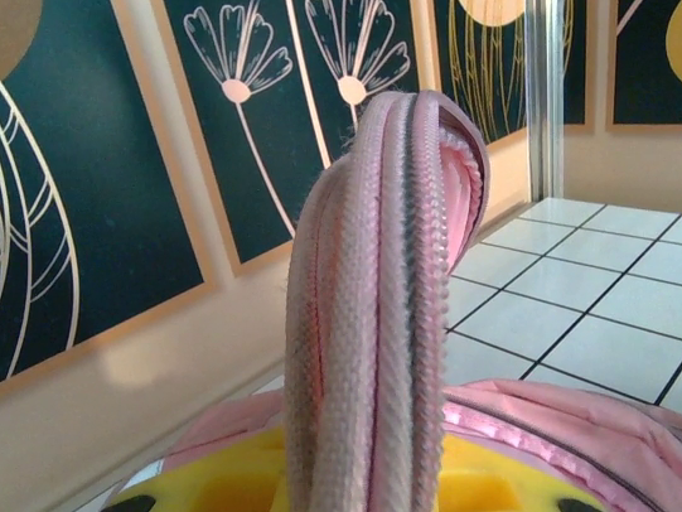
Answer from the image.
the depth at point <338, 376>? 5.7 centimetres
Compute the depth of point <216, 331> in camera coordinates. 50.9 centimetres
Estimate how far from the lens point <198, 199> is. 47.2 centimetres
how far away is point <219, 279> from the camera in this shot 50.2 centimetres
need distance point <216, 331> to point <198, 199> 13.5 centimetres
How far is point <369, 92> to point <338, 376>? 57.0 centimetres
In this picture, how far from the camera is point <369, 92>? 58.8 centimetres
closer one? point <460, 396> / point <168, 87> Point <460, 396>
